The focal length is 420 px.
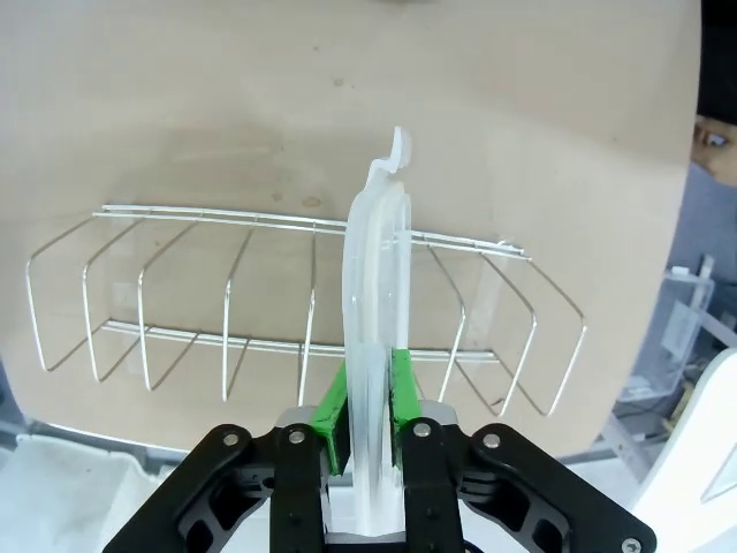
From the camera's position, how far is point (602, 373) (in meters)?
0.350

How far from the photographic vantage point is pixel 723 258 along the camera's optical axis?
139.1 centimetres

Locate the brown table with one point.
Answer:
(172, 104)

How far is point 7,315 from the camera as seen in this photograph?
26.1cm

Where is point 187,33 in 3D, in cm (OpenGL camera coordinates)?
(-11.4, 15.8, -21.2)

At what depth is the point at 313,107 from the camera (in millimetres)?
241

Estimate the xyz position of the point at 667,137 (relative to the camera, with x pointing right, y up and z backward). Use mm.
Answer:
(248, 124, -270)

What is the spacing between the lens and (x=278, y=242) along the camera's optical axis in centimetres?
27.0

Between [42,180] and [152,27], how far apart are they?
0.135 meters

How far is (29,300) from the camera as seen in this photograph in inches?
10.23

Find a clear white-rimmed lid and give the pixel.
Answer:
[375,287]

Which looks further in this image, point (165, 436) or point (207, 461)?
point (165, 436)

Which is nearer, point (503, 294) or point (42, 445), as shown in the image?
point (503, 294)

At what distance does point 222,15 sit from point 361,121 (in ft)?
0.374

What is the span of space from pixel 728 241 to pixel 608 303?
1.758m

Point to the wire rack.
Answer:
(287,307)

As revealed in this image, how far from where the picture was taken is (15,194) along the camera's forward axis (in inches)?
9.03

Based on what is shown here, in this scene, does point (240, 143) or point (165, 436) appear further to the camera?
point (165, 436)

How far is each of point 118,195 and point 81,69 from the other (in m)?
0.096

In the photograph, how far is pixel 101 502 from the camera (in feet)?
3.603
